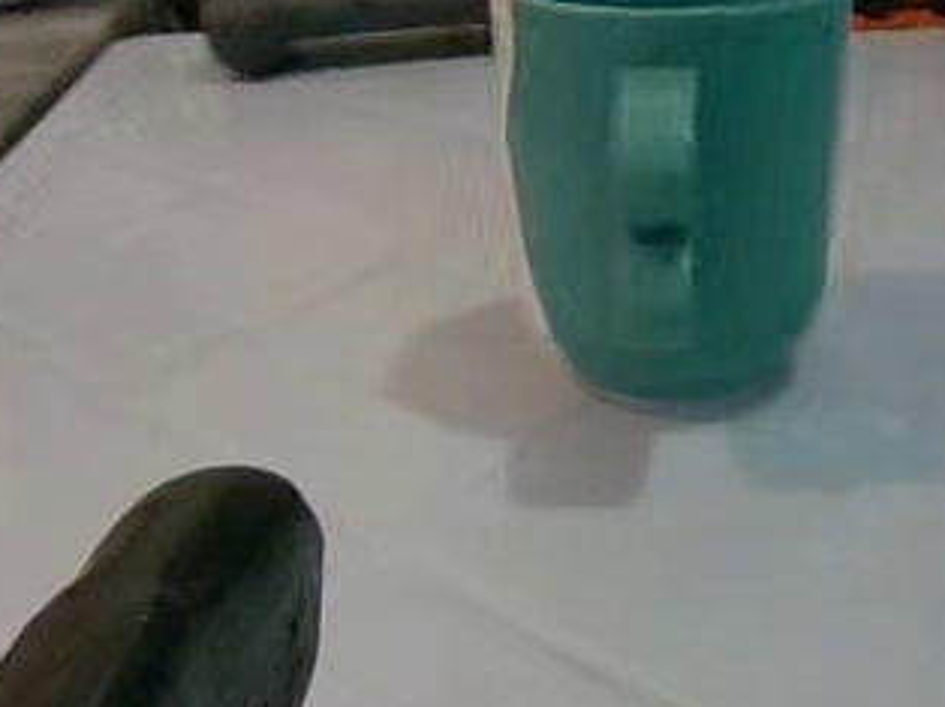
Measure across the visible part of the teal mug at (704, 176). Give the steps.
Real size ≈ 7.0 cm
Edge pixels: (513, 163), (828, 186)
Size in the image = √((828 - 513)² + (186 - 163)²) = 316 px
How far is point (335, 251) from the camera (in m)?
0.392
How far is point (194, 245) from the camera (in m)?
0.399
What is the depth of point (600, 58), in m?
0.238
